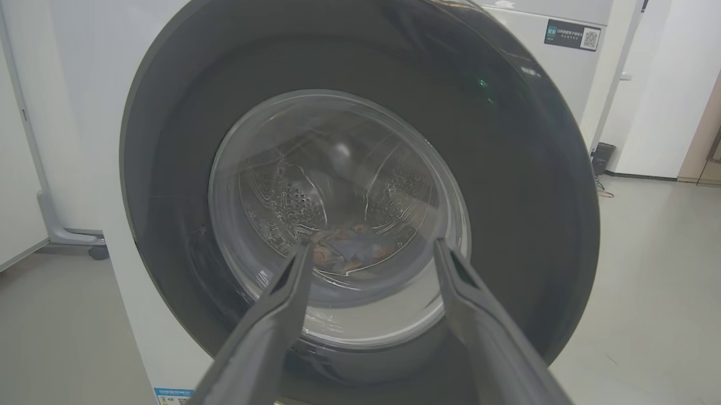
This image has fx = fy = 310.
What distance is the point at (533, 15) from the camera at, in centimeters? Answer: Close to 25.6 centimeters.
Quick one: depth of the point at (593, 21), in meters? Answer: Looks like 0.260 meters.
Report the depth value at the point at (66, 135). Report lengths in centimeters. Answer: Approximately 87.1 centimeters.
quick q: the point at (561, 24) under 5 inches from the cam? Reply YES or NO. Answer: NO
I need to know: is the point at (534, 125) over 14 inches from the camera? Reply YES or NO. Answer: NO
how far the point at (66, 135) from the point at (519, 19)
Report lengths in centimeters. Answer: approx 114.9 centimeters
